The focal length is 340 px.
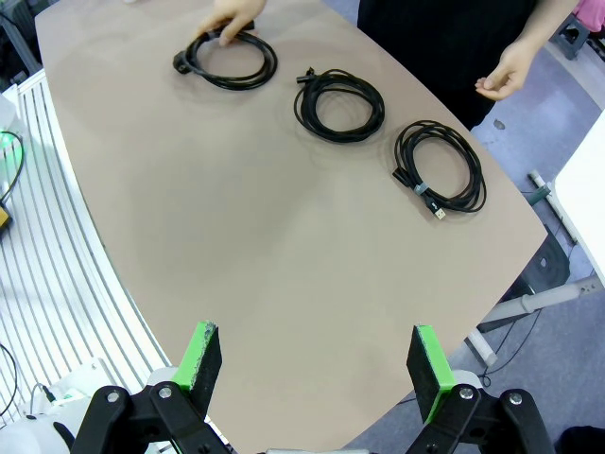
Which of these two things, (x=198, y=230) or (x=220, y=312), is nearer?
(x=220, y=312)

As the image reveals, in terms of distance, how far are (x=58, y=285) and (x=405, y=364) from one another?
2.019 feet

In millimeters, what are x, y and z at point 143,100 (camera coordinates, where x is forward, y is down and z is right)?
(501, -227, -271)

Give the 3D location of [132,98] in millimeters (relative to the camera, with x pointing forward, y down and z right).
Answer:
(500, -233, -292)

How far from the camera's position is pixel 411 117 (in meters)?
0.541

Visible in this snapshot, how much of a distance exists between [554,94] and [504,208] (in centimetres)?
243.0

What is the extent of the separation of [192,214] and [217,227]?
0.041 metres

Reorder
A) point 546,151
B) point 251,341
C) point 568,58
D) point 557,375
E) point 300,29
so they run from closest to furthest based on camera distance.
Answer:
1. point 251,341
2. point 300,29
3. point 557,375
4. point 546,151
5. point 568,58

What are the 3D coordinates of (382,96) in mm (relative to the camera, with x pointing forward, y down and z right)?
(549, -240, 138)

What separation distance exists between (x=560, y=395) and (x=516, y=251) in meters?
1.488

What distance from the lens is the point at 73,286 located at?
52.9 cm

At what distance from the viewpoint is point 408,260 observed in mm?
457

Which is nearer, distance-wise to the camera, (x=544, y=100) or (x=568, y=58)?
(x=544, y=100)

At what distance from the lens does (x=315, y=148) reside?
0.498 m

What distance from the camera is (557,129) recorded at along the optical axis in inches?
72.17

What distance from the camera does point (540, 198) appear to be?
1501mm

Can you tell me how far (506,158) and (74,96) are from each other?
198.3 cm

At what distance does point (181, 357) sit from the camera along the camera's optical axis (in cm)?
38.5

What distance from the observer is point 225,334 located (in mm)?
401

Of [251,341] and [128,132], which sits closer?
[251,341]

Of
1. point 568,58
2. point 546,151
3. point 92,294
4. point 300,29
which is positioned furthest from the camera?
point 568,58

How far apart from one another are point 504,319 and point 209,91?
4.222ft

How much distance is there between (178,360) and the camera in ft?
1.260
